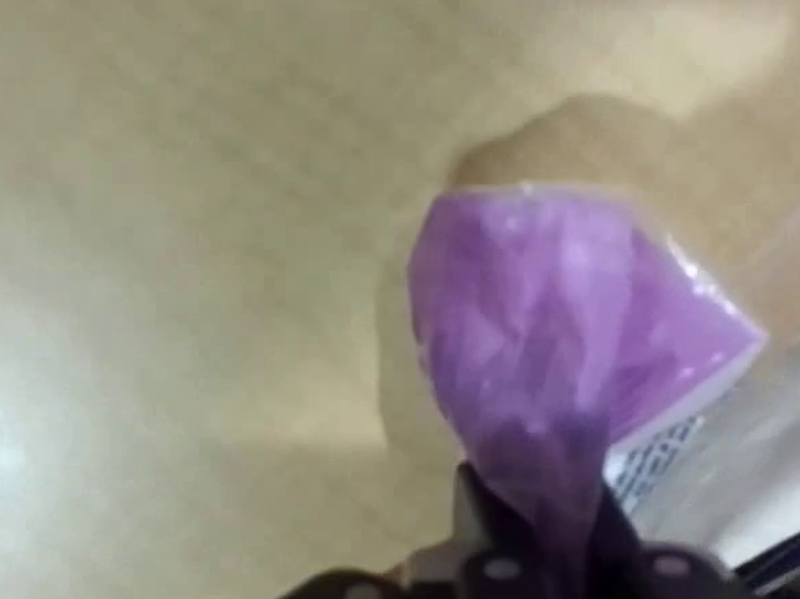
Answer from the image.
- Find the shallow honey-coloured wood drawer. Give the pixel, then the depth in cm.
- I can't tell, because I don't see any shallow honey-coloured wood drawer.
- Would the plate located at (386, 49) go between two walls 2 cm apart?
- There isn't a plate in this view.
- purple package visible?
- Yep
